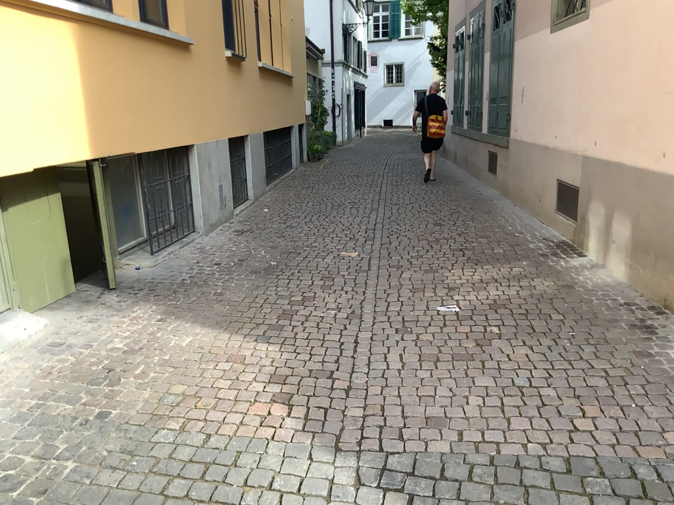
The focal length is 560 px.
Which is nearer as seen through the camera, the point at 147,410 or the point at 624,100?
the point at 147,410

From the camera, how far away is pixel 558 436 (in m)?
2.50

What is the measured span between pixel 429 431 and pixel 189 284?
8.90 feet

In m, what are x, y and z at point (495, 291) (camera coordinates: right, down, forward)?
(1.28, 0.31, 4.39)

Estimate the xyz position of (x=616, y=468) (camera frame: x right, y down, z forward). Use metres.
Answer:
(1.16, 0.88, 2.28)

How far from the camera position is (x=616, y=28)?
4570 millimetres

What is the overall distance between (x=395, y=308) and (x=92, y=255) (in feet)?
8.40

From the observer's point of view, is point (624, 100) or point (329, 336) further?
point (624, 100)

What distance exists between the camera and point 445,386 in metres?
2.99

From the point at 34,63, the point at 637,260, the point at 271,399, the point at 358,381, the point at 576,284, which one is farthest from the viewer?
the point at 576,284

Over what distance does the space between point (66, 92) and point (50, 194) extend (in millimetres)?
792

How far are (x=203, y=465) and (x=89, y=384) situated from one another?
1.00m

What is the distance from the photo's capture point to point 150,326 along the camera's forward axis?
3793 mm

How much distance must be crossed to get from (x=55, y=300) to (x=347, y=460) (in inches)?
112

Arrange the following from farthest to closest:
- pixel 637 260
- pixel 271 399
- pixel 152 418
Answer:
pixel 637 260
pixel 271 399
pixel 152 418

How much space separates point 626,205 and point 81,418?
13.4ft

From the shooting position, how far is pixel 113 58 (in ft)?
14.3

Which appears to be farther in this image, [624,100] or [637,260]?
[624,100]

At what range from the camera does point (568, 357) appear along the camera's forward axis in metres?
3.22

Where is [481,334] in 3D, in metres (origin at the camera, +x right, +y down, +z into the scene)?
(0.97, 0.53, 3.62)

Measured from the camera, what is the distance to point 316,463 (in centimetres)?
239

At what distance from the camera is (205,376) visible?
10.2 ft

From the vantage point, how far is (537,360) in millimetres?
3211
